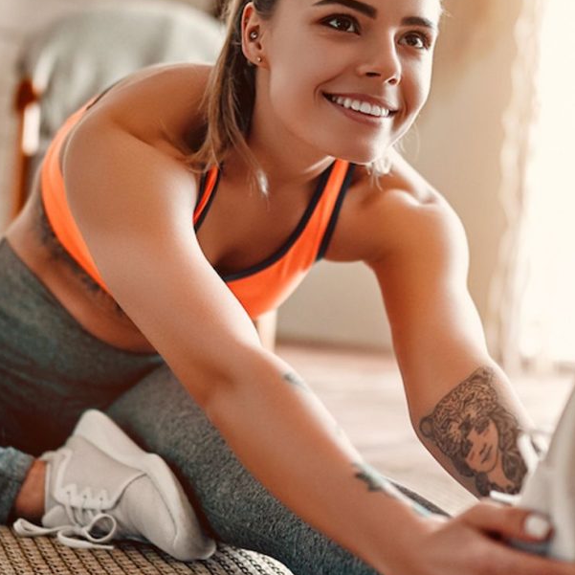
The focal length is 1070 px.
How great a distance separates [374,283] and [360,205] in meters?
2.25

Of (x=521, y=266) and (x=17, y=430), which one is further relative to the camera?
(x=521, y=266)

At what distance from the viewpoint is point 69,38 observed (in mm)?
2718

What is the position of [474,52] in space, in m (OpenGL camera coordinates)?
(0.56, 0.71, -3.20)

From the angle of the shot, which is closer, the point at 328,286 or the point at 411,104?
the point at 411,104

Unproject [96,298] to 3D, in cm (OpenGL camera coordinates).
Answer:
(-23, -1, -128)

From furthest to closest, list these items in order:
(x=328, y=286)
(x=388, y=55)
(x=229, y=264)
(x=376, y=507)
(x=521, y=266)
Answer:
(x=328, y=286) > (x=521, y=266) > (x=229, y=264) > (x=388, y=55) > (x=376, y=507)

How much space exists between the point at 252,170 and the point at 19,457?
1.35ft

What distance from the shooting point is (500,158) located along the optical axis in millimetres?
3179

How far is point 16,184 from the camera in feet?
8.95

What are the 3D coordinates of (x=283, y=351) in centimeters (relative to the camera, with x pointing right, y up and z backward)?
(-1, -20, -329)

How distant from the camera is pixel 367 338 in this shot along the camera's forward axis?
352 centimetres

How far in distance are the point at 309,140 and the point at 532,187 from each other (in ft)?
6.94

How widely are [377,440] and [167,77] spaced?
936 millimetres

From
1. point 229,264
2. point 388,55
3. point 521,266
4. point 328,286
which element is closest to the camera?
point 388,55

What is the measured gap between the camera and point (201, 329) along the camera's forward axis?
0.88m

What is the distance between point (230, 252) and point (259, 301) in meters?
0.12

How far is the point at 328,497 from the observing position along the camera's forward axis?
29.9 inches

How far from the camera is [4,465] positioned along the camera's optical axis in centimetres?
118

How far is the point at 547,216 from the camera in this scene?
3057 mm

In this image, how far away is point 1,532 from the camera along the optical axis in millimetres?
1145

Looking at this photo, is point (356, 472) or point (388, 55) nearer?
point (356, 472)

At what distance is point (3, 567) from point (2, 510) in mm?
165
